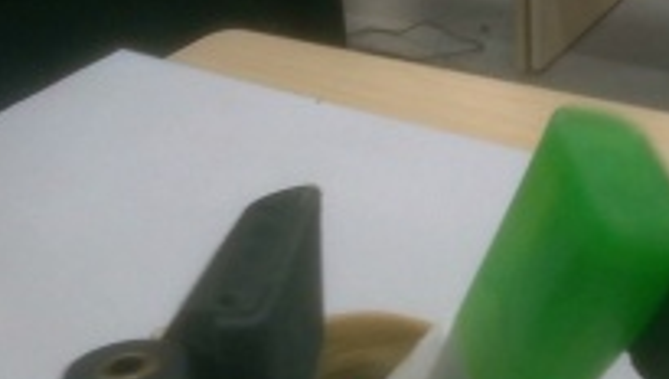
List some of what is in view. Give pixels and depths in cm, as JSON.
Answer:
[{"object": "marker", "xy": [569, 276], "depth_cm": 7.3}, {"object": "cup", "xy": [370, 344], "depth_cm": 17.8}]

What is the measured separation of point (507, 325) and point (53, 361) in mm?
256

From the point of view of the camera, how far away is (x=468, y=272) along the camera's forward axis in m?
0.291

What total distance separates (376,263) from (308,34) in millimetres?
997

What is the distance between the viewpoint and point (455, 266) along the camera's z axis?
29.7 centimetres

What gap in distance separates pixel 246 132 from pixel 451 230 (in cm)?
15.5

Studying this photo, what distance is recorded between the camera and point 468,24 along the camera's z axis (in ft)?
6.664

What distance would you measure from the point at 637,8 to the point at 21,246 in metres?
1.992

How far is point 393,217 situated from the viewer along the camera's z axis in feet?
1.088

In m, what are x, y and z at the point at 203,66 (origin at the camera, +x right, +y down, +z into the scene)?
(-0.096, -0.092, 0.547)

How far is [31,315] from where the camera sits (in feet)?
1.049

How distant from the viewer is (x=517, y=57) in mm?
1740

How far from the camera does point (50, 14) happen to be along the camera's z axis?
2.759 feet

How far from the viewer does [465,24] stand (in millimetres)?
2034

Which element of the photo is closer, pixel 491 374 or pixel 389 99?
pixel 491 374

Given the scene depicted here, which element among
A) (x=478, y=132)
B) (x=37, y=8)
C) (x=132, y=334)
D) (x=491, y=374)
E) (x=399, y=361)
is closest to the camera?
(x=491, y=374)

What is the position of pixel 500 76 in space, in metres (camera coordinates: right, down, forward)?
(0.421, -0.283, 1.753)

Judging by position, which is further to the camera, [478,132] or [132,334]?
[478,132]
